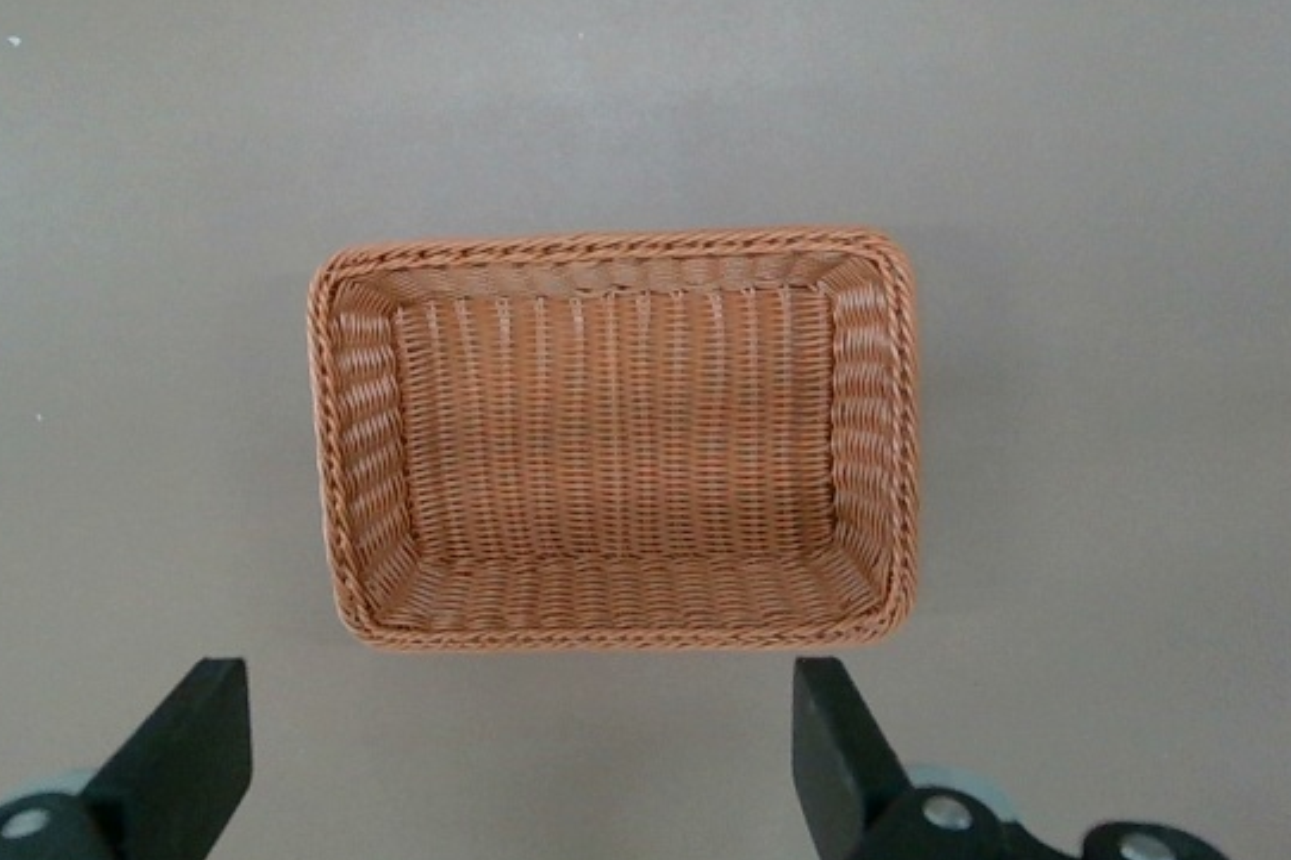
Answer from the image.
Operator: Find the true width of the brown basket near (599, 439).
Robot: 0.236 m.
Operator: How long is the brown basket near (599, 439), as best you can tell?
Robot: 0.338 m.
